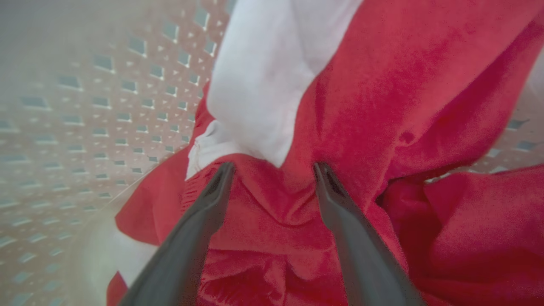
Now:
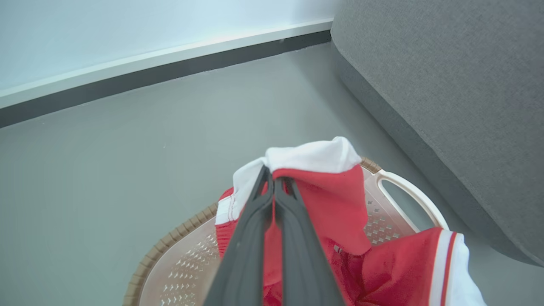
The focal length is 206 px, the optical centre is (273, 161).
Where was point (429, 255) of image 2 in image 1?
out of view
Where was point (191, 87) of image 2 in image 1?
out of view
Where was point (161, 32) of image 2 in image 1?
out of view
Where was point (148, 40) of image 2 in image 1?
out of view
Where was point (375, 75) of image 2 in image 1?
out of view
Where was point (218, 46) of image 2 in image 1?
out of view
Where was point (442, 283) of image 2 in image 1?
out of view
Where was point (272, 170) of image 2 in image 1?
moved
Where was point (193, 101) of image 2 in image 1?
out of view
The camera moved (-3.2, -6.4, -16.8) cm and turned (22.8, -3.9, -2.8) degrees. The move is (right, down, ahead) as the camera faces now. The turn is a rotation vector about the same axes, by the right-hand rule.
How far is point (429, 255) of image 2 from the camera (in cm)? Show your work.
In image 1: out of view, so can't triangulate
Depth ~ 19.0 cm
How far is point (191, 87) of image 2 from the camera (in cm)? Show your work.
In image 1: out of view, so can't triangulate
Depth ~ 43.5 cm
